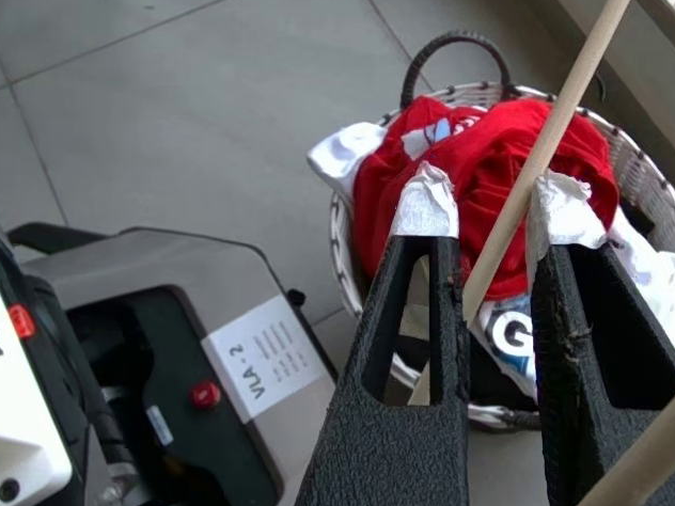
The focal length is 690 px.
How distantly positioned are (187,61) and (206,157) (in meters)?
0.184

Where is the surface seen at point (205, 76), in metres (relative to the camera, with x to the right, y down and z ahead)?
(-0.211, -0.291, 1.174)

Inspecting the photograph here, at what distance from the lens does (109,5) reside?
4.062ft

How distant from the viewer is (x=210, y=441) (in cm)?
72.8

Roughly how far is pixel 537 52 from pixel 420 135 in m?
0.567

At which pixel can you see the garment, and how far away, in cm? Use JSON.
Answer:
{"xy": [485, 155], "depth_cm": 60.9}

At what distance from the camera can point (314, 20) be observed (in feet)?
3.893

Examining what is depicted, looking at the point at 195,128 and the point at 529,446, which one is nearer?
the point at 529,446

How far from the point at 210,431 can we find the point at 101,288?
198 mm

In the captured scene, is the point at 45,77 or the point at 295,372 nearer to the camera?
the point at 295,372

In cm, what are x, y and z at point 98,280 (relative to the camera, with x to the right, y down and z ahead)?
(-25.2, 2.8, 79.7)

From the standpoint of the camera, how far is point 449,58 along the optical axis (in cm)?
113.6

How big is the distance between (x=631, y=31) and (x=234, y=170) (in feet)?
2.063

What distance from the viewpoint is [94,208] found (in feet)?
3.644

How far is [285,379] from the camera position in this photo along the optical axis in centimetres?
73.3

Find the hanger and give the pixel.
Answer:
(592,58)

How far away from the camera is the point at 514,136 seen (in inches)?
24.78

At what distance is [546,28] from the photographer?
1.123 m

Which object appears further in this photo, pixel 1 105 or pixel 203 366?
pixel 1 105
